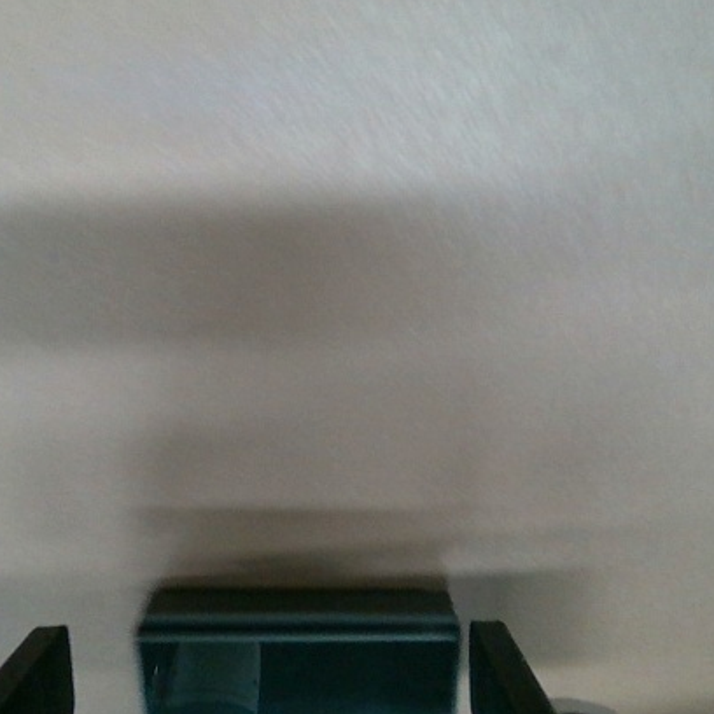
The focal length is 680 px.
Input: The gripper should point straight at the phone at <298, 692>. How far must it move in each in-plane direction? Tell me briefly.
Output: Translate 0.3 inches to the right and 0.2 inches down.
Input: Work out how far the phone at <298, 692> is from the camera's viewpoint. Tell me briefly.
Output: Its depth is about 5.9 inches.
